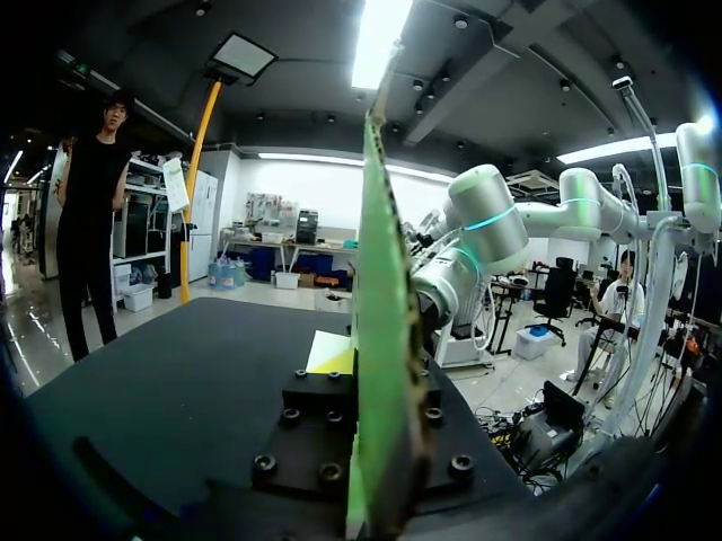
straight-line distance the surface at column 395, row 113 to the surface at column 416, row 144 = 0.96 metres
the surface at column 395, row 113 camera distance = 3.65 metres
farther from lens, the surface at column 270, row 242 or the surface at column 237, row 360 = the surface at column 270, row 242
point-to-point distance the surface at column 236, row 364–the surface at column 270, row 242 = 4.17 metres
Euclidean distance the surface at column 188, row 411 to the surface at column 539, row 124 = 4.56 metres
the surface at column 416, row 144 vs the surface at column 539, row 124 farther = the surface at column 416, row 144
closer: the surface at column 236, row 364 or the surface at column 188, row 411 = the surface at column 188, row 411
